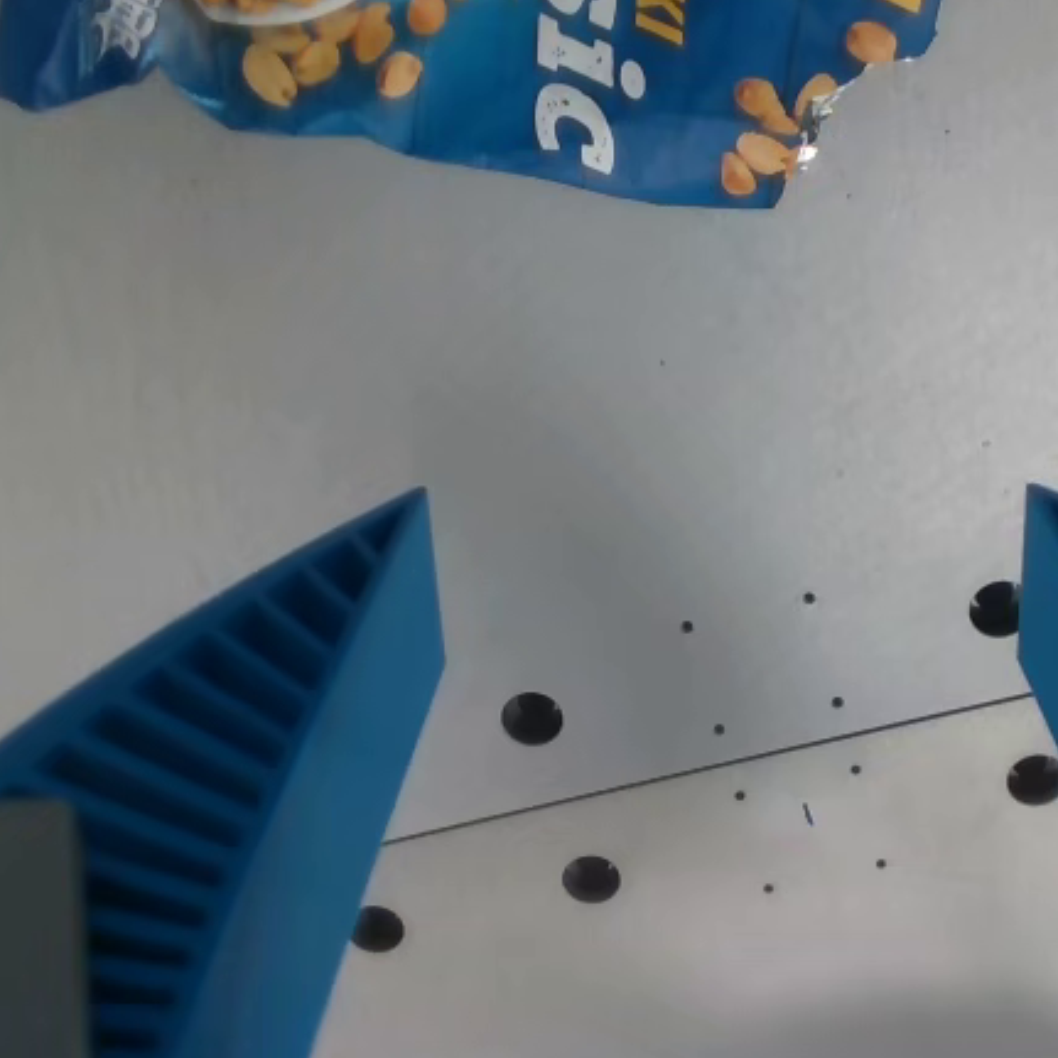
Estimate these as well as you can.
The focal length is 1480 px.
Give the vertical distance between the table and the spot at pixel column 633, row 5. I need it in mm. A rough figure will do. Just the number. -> 20
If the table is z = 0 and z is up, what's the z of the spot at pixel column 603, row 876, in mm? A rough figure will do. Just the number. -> 0
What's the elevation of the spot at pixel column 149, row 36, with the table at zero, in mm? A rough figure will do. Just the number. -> 28
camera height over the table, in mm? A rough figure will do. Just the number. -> 370
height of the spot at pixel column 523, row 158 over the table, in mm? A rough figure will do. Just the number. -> 16
